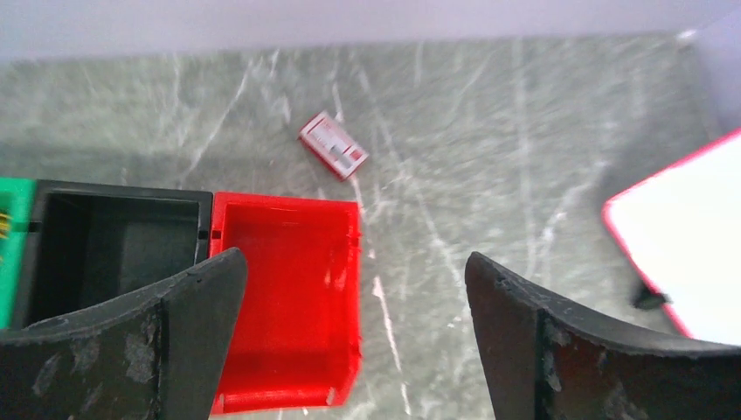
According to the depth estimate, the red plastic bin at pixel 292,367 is 14.1 in from the camera.
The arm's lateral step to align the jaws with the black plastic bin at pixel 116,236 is 8.9 in to the left.
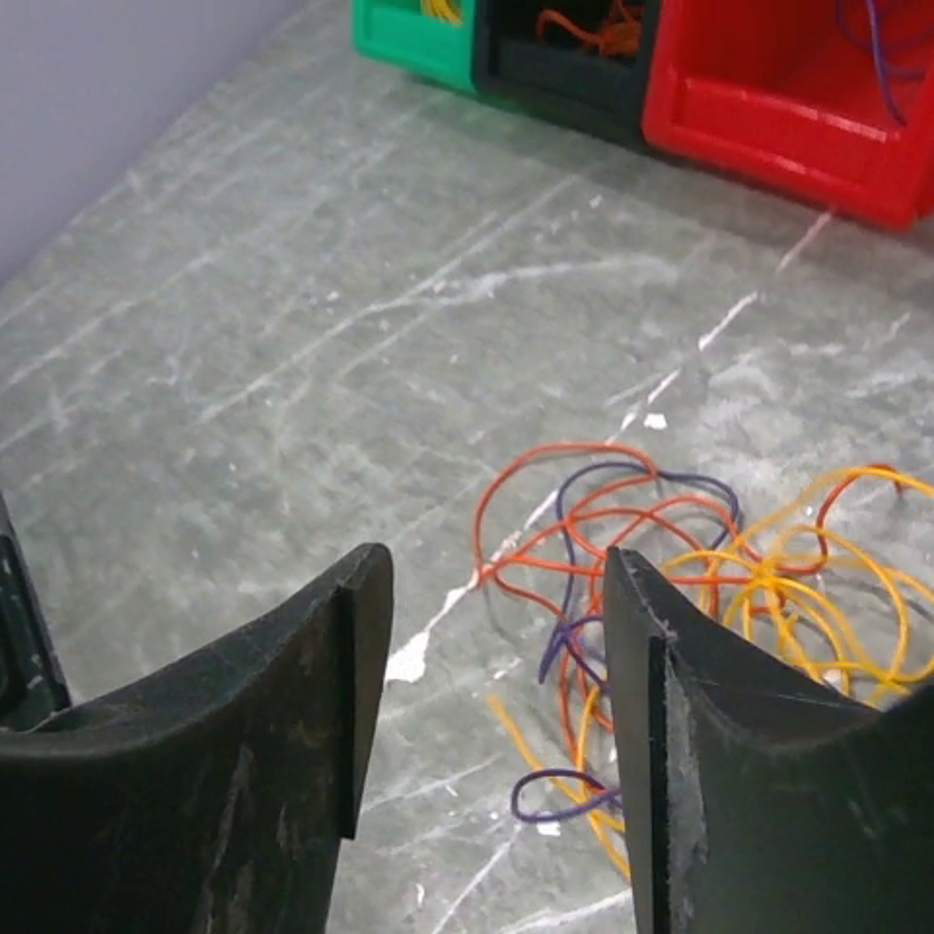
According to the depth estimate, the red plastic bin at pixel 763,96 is 12.0 in from the camera.
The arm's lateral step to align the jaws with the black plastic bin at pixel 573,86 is 1.0 in to the right.
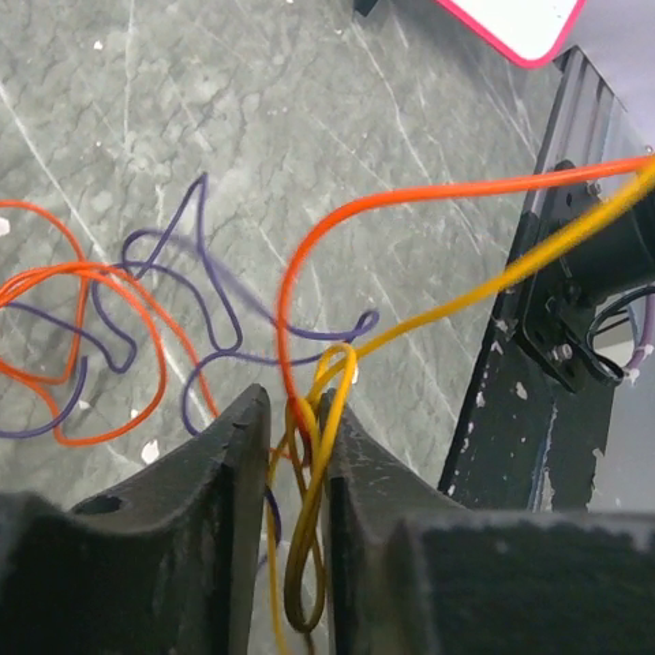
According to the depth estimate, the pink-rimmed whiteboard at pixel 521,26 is 15.4 in from the camera.
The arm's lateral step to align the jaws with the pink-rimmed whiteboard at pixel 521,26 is 5.5 in to the right.
